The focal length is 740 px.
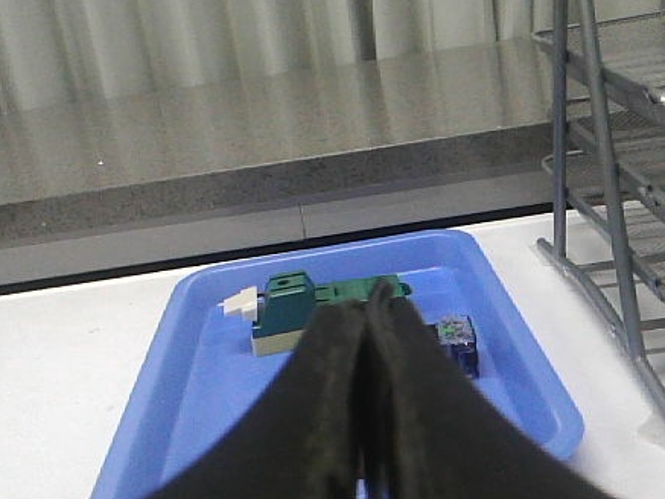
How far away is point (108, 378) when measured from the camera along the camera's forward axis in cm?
59.1

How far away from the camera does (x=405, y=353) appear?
0.100 meters

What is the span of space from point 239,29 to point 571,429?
3.581ft

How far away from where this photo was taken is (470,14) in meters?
1.278

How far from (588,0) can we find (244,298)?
322 mm

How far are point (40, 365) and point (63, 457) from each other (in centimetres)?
14.3

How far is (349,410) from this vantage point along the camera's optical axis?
3.57 inches

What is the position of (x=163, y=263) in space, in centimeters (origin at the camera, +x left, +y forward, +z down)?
(17.4, 78.3, 1.4)

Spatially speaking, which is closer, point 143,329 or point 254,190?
point 143,329

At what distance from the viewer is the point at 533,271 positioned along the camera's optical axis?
2.077 ft

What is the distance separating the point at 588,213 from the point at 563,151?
51mm

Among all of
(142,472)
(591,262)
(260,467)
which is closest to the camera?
(260,467)

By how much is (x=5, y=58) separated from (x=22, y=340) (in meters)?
0.774

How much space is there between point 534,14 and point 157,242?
34.00 inches

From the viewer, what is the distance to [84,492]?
469mm

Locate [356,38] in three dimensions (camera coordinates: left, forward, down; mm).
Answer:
(-44, 1328, -383)

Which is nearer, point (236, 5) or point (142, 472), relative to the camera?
point (142, 472)

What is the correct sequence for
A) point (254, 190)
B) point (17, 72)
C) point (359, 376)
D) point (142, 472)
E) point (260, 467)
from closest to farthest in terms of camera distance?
point (260, 467), point (359, 376), point (142, 472), point (254, 190), point (17, 72)

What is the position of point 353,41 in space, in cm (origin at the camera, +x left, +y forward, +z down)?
(-3.8, 131.6, -37.4)

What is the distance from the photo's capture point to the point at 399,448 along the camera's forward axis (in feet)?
0.268

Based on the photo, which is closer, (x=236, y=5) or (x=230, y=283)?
(x=230, y=283)

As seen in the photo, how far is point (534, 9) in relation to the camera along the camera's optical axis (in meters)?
1.299

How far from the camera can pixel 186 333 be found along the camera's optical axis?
1.959 feet
